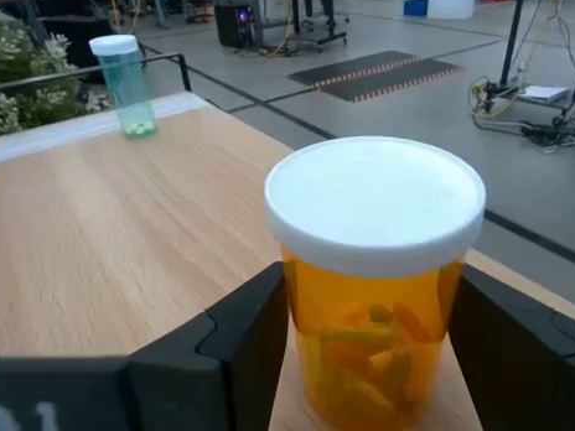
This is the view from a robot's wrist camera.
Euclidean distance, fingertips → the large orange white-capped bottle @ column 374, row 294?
2.7cm.

